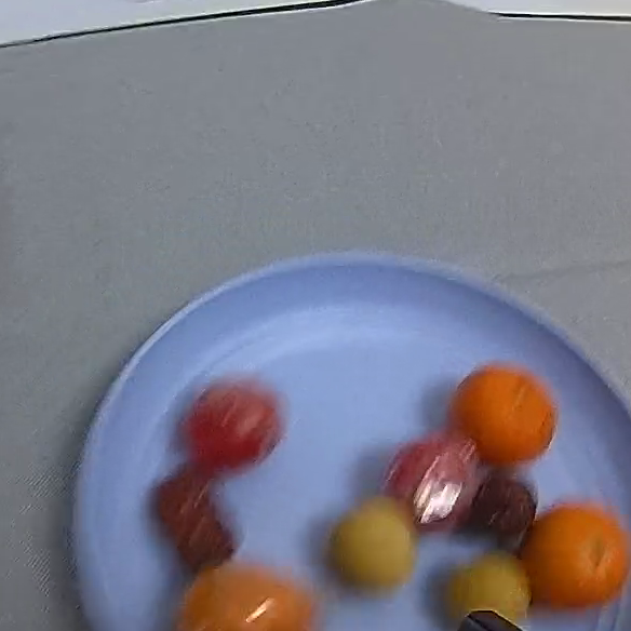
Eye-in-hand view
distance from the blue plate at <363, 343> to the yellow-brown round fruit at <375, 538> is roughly 8.2 cm
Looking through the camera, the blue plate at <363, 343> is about 28.7 cm away.
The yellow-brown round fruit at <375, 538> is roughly 2.7 cm across.
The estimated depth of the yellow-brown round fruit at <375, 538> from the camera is 23.6 cm.
